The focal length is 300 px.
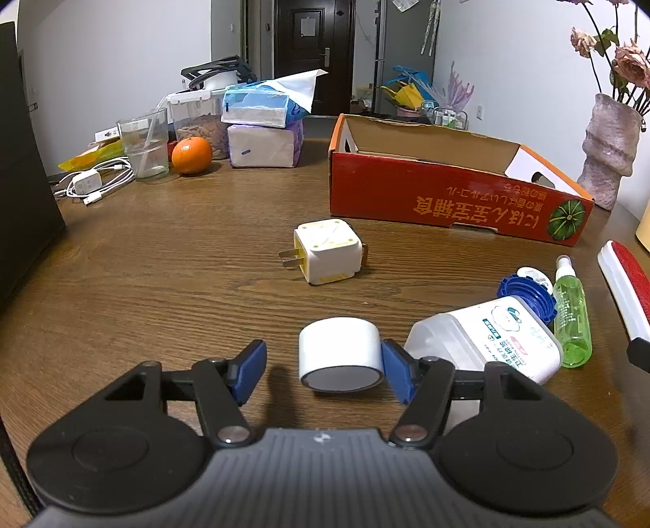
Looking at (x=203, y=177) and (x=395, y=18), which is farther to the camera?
(x=395, y=18)

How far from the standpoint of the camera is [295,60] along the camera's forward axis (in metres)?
3.725

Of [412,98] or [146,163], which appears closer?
[146,163]

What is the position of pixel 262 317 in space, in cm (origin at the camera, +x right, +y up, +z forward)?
(-4.3, -3.2, 20.7)

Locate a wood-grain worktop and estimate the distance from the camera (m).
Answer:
(162, 264), 0.250 m

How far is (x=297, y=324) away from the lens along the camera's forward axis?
203 millimetres

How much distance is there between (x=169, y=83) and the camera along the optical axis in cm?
207.9

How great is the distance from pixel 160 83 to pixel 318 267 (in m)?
2.901

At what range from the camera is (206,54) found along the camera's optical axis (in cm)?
195.5

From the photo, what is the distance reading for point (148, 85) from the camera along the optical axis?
2.061 m

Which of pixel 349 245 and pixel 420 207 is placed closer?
pixel 349 245

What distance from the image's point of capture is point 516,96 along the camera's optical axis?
1090 mm

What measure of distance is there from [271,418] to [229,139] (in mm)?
385

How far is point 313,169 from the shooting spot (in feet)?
1.398

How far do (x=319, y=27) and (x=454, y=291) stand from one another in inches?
186.83

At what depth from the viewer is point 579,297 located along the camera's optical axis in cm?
18.2

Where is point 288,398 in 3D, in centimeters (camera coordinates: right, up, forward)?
(-2.0, -7.2, 16.0)

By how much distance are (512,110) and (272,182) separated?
146.0 cm

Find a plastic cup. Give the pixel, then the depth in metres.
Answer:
[144, 148], 0.382 metres

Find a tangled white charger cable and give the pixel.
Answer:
[95, 182]
